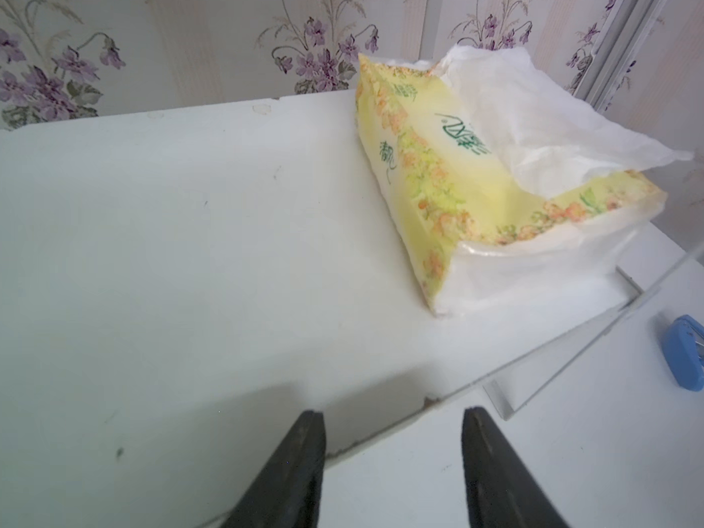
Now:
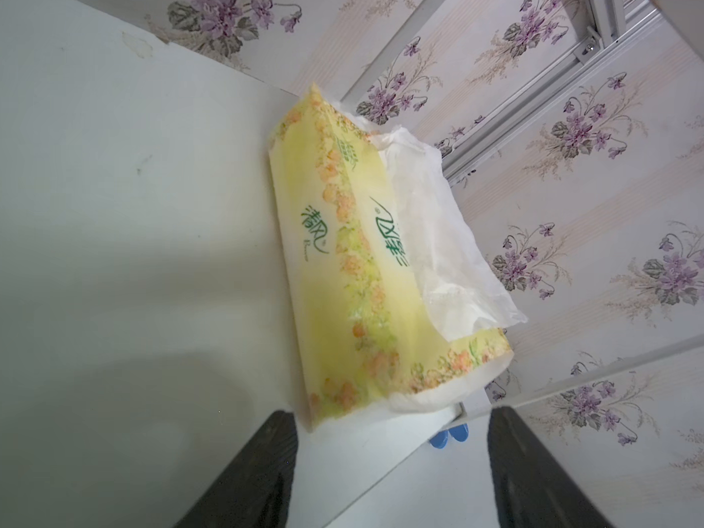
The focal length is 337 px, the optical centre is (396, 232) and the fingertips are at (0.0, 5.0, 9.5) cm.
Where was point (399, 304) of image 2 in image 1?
[475, 181]
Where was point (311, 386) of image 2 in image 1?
[419, 276]
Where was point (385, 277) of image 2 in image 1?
[450, 161]
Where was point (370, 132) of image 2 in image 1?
[431, 67]
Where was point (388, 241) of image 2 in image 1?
[460, 139]
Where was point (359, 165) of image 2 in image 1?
[420, 94]
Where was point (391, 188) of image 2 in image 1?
[458, 99]
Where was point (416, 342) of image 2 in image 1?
[506, 209]
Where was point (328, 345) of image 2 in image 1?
[411, 229]
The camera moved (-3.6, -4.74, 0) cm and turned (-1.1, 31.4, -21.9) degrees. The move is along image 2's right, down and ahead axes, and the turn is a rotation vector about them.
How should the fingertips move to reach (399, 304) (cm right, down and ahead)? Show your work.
In image 1: (475, 181)
Lens distortion: small
Without the rotation = (475, 181) rotated by (1.1, -31.4, 21.9) degrees = (305, 171)
Disparity in y = 171 − 304 = -133 px
Pixels from centre = 171 − 232 = -61 px
Depth = (focal length × move down − pixels from centre × move ahead) ÷ disparity = (337 × (-4.74) − (-61) × 0) ÷ (-133) = (-1597.38 − 0) ÷ (-133) = -1597.38 ÷ (-133) = 12.0 cm
Right of the camera ≈ 0.1 cm
Down from the camera ≈ 2.4 cm
From the fingertips = (right, down, depth) − fingertips = (0.1, 2.4, 12.0) − (0.0, 5.0, 9.5) = (0.1, -2.6, 2.5) cm
Between the fingers? no
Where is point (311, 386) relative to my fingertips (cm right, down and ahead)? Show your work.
In image 1: (419, 276)
Lens distortion: small
Without the rotation = (419, 276) rotated by (1.1, -31.4, 21.9) degrees = (205, 242)
Disparity in y = 242 − 386 = -144 px
Pixels from centre = 242 − 232 = 10 px
Depth = (focal length × move down − pixels from centre × move ahead) ÷ disparity = (337 × (-4.74) − 10 × 0) ÷ (-144) = (-1597.38 − 0) ÷ (-144) = -1597.38 ÷ (-144) = 11.1 cm
Right of the camera ≈ -2.8 cm
Down from the camera ≈ 4.7 cm
From the fingertips = (right, down, depth) − fingertips = (-2.8, 4.7, 11.1) − (0.0, 5.0, 9.5) = (-2.8, -0.3, 1.6) cm
Between the fingers? no
